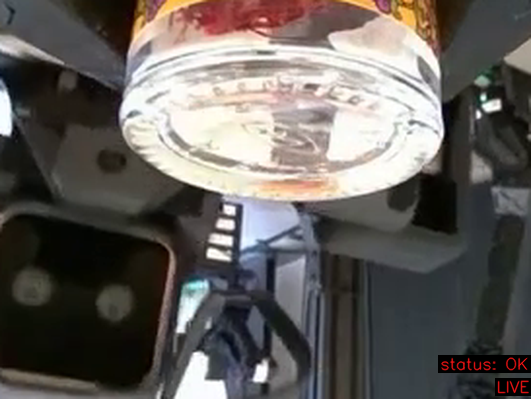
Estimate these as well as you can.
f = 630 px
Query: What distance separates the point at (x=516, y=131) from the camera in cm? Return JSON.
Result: {"answer_cm": 69.1}
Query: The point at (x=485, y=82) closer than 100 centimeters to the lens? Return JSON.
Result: {"answer": true}
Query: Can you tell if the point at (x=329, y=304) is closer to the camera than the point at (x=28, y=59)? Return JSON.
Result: {"answer": false}
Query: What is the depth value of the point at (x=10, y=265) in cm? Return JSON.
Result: {"answer_cm": 14.9}
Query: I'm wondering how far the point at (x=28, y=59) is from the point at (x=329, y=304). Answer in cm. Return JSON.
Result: {"answer_cm": 38.8}
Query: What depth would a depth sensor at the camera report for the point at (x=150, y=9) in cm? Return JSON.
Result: {"answer_cm": 7.3}
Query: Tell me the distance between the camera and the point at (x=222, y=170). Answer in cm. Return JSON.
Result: {"answer_cm": 8.6}
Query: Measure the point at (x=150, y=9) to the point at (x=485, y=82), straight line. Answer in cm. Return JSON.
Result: {"answer_cm": 71.9}
